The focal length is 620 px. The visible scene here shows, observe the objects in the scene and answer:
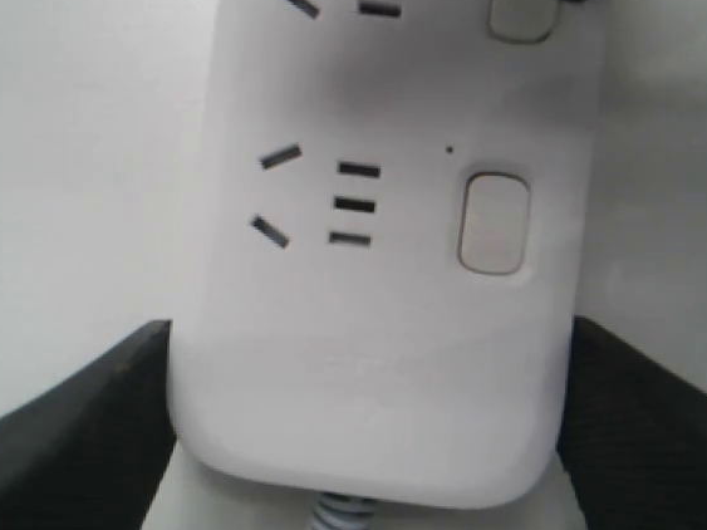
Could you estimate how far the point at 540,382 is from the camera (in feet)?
0.362

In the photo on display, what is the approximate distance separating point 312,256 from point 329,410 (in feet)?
0.088

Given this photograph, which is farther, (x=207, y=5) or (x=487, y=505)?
(x=207, y=5)

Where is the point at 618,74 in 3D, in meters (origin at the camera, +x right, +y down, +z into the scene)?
(0.062, -0.044, 0.141)

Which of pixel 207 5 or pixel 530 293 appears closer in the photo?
pixel 530 293

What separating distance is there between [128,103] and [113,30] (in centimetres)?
1.8

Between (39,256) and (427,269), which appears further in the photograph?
(39,256)

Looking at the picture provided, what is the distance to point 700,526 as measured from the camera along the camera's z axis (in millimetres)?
83

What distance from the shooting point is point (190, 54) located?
0.143m

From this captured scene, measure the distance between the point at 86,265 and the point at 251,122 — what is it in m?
0.061

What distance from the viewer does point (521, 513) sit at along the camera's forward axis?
142 mm

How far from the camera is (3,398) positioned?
147mm

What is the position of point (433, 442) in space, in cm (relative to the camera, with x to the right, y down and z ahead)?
(1.4, 3.1, 11.0)

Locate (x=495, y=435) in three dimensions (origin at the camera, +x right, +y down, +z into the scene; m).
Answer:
(0.025, 0.030, 0.110)

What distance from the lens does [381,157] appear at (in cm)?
10.9

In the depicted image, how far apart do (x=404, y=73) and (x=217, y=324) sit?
0.182ft

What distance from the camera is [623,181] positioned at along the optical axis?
142 millimetres

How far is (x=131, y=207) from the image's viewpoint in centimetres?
14.4

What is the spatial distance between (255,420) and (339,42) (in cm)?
6.8

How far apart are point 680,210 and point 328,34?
9.0 cm

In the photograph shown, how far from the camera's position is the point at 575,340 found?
114 millimetres
